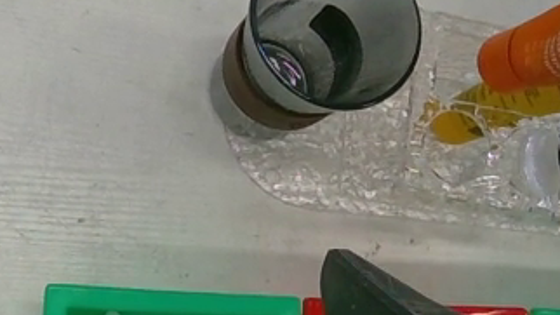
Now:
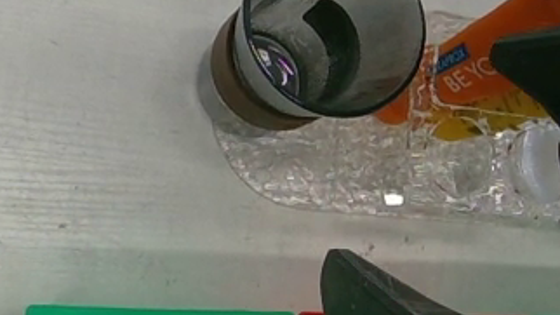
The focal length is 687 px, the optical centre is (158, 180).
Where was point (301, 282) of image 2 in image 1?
[307, 278]
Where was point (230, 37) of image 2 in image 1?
[239, 41]
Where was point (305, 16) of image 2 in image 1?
[311, 23]
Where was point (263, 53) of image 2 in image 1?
[272, 59]
